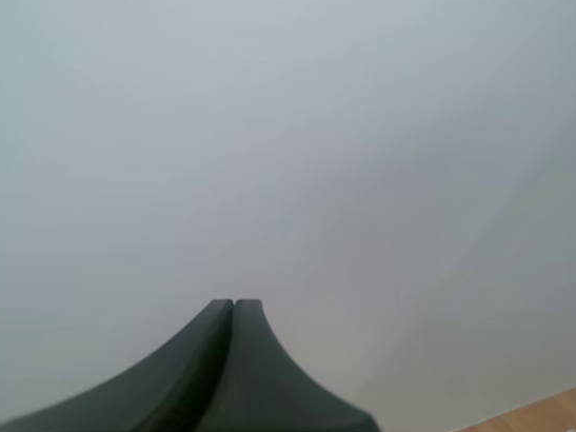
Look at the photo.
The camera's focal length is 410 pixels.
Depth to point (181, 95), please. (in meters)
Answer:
roughly 0.423 meters
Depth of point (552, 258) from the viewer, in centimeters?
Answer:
roughly 54.0 centimeters
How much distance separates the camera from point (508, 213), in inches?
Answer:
roughly 20.2 inches
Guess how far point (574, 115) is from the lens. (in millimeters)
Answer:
roughly 487 millimeters
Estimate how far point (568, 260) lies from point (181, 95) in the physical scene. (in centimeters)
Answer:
roughly 53.1 centimeters
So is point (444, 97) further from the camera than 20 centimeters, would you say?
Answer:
yes
